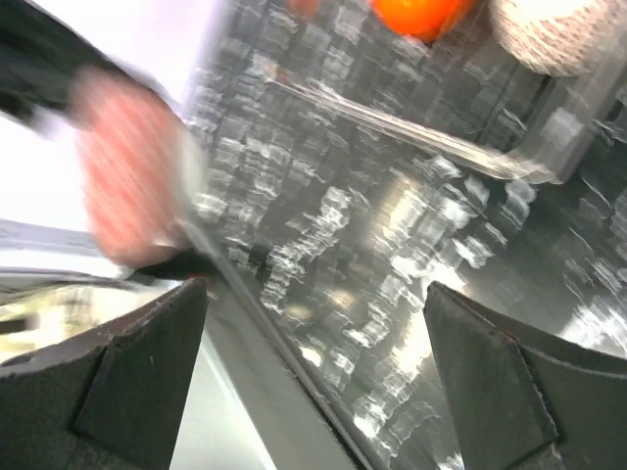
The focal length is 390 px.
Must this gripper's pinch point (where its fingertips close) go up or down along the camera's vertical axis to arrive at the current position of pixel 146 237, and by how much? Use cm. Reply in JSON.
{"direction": "up", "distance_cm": 2.0}

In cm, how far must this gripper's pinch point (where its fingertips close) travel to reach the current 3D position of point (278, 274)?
42.9

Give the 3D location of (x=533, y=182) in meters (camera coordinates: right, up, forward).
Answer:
(0.186, 0.049, 0.328)

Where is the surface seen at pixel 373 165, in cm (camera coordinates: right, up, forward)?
(6.8, 8.8, 46.3)

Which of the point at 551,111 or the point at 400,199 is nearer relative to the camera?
the point at 551,111

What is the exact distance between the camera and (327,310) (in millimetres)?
491

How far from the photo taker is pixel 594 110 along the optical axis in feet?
0.99

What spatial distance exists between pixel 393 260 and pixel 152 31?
0.67m

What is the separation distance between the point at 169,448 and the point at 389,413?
33.7 centimetres

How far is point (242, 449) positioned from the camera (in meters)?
0.58

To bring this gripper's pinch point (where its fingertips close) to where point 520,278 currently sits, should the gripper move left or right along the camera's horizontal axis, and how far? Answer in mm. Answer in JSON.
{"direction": "right", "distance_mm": 176}

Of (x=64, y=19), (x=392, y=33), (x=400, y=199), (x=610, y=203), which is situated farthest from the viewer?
(x=64, y=19)

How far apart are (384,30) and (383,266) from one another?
295 mm

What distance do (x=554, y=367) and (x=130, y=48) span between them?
880mm

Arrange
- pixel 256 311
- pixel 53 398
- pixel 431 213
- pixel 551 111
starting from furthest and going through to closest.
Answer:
1. pixel 256 311
2. pixel 431 213
3. pixel 551 111
4. pixel 53 398

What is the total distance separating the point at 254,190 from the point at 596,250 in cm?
49.1

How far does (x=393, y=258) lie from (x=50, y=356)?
375 millimetres

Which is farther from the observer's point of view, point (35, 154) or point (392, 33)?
point (35, 154)

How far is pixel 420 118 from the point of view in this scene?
422 millimetres

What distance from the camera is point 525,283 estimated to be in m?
0.32

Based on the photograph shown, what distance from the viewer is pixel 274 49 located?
0.66m

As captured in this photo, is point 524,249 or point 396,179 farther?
point 396,179

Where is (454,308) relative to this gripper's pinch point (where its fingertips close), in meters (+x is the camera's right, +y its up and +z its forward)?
(0.043, -0.002, -0.033)

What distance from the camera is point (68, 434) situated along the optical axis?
0.07 meters

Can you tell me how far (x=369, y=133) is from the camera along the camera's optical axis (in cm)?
47.5

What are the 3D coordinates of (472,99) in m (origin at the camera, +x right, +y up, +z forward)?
(0.154, 0.139, 0.379)

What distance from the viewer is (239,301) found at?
63.2 cm
